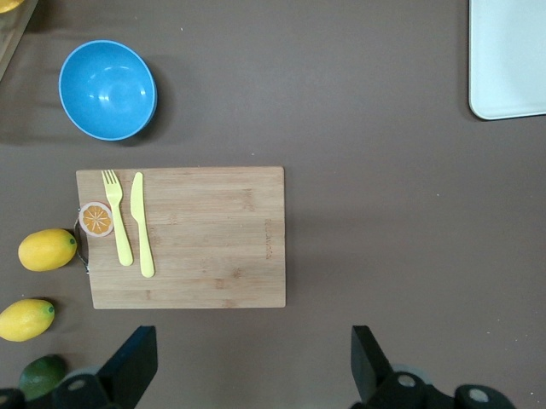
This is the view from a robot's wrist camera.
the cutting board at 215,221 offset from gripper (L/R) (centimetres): left by 9
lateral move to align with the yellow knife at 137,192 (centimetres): left by 21
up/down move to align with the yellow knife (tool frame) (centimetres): up by 6
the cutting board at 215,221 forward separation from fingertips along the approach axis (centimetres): 37
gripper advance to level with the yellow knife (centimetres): 36
